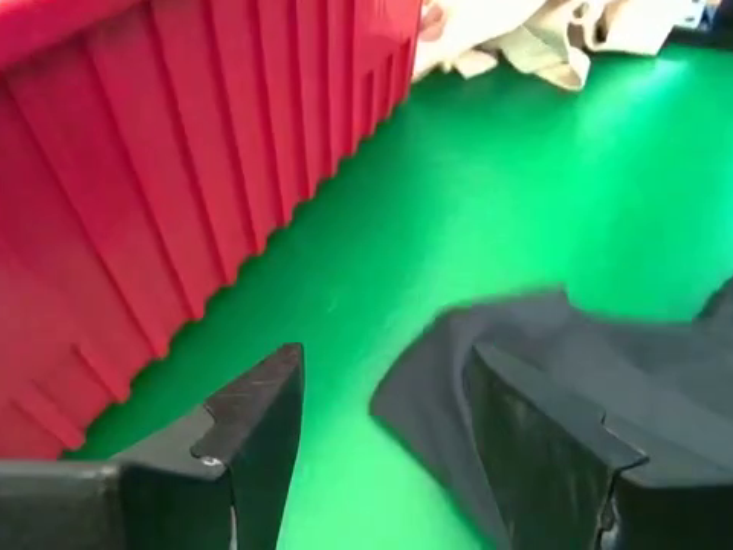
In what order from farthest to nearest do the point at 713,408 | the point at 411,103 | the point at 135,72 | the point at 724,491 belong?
the point at 411,103, the point at 713,408, the point at 135,72, the point at 724,491

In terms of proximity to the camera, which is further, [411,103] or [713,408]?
[411,103]

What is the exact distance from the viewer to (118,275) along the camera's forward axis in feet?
0.758

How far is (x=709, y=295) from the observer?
34.7 centimetres

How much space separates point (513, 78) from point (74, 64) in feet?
1.588

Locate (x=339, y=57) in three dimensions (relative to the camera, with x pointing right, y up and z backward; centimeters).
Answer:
(-1.9, 15.2, -34.6)

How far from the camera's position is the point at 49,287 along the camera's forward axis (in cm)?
19.8

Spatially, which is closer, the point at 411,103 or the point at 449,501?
the point at 449,501

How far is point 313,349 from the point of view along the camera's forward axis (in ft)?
1.042

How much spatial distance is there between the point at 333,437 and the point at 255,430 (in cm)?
22.3

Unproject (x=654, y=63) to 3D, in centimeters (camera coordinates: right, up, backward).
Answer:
(31.5, 23.2, -56.6)

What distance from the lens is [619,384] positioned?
11.64 inches

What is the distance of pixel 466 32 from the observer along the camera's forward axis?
496 millimetres

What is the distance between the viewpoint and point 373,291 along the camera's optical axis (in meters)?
0.351

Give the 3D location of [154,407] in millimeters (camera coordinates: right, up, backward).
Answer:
(-128, -80, -289)

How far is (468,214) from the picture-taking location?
404 mm

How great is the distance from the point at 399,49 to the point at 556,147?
0.167 m

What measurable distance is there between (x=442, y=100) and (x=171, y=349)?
372 millimetres

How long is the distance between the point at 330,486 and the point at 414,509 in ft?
0.147

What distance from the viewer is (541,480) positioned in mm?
75

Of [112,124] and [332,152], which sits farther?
[332,152]

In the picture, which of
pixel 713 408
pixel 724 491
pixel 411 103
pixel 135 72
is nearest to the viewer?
pixel 724 491

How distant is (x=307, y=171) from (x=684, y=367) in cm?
27.3
